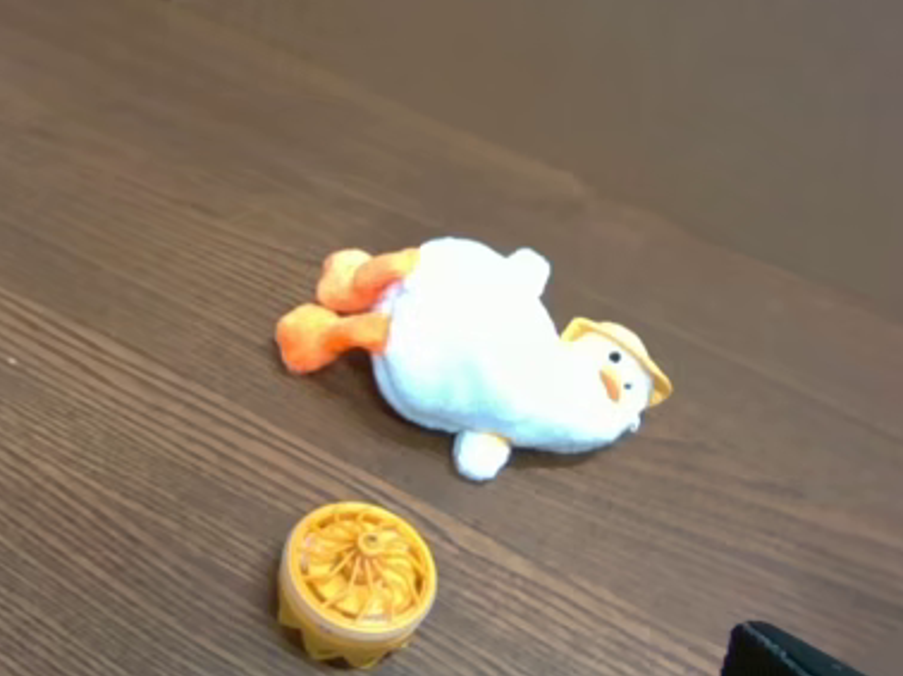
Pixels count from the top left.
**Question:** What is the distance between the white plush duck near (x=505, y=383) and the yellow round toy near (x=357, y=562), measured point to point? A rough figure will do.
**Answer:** Approximately 10 centimetres.

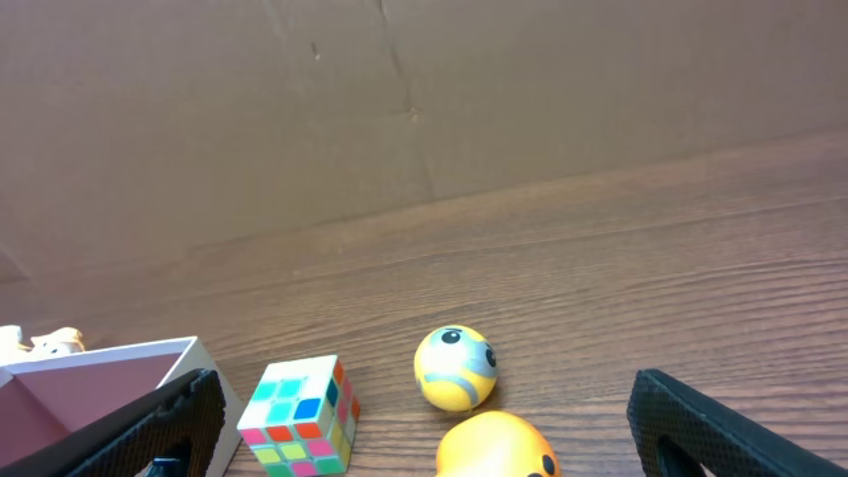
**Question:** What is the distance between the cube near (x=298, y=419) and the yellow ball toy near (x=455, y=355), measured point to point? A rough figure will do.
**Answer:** Approximately 10 centimetres.

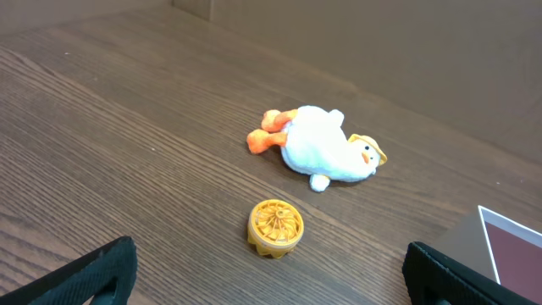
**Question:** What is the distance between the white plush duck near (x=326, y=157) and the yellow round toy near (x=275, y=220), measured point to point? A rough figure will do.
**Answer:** Approximately 10 centimetres.

